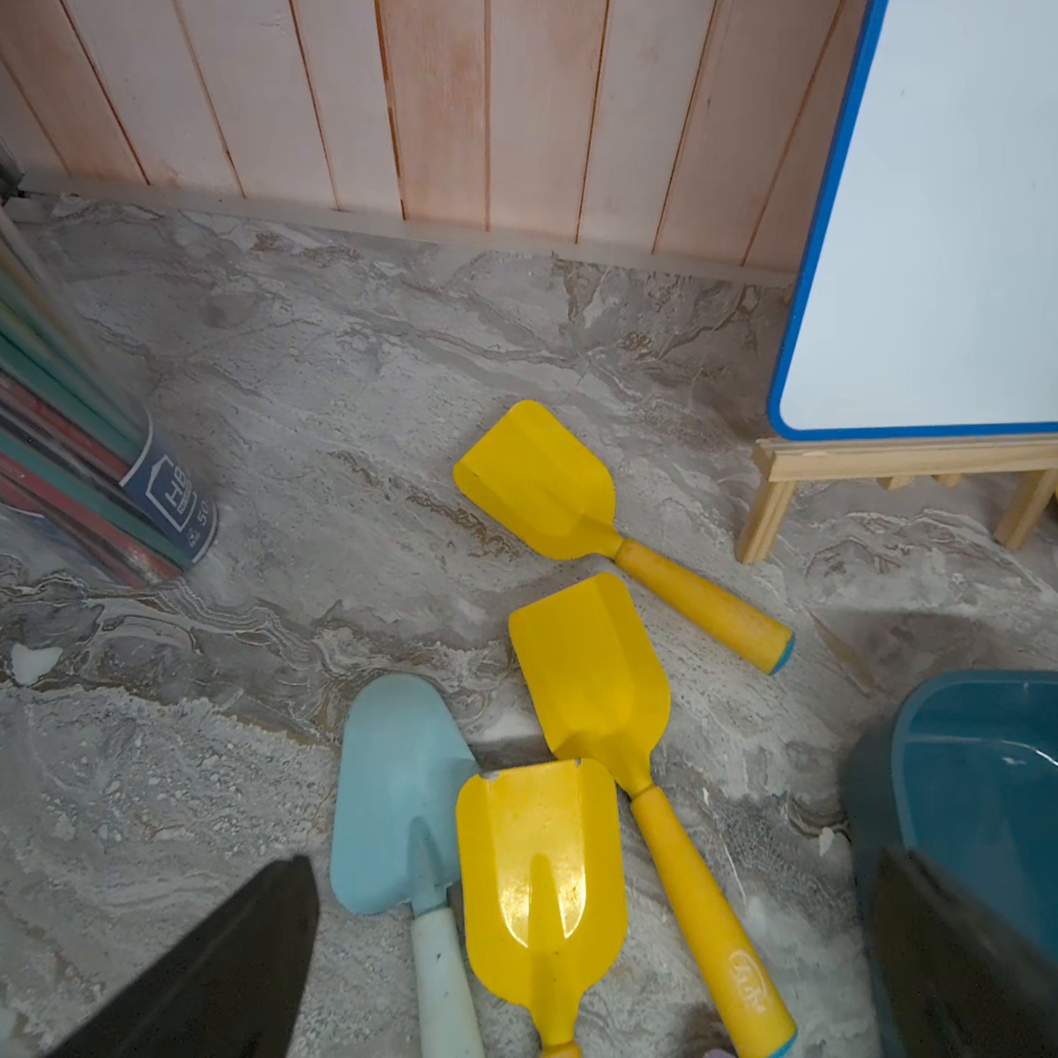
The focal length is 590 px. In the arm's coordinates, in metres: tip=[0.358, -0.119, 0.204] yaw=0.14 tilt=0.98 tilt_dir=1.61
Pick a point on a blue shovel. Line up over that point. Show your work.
Blue shovel: at (406, 762)
Going straight down, the gripper lands at: (534, 885)
Offset right in the picture ≈ -0.059 m
Offset up in the picture ≈ 0.046 m
Picture right, in the arm's axes = (cos(yaw), sin(yaw)) = (cos(0.14), sin(0.14)) = (0.990, 0.140)
Picture up, in the arm's axes = (-sin(yaw), cos(yaw)) = (-0.140, 0.990)
Move = offset right * picture right + offset up * picture up = -0.059 * (0.990, 0.140) + 0.046 * (-0.140, 0.990) = (-0.065, 0.037) m
Goal = tip + move = (0.358, -0.119) + (-0.065, 0.037) = (0.293, -0.082) m
Length of the move = sqrt((-0.065)^2 + 0.037^2) = 0.075 m
Already lined up (within 0.02 m)? 0.075 >= 0.02, so no
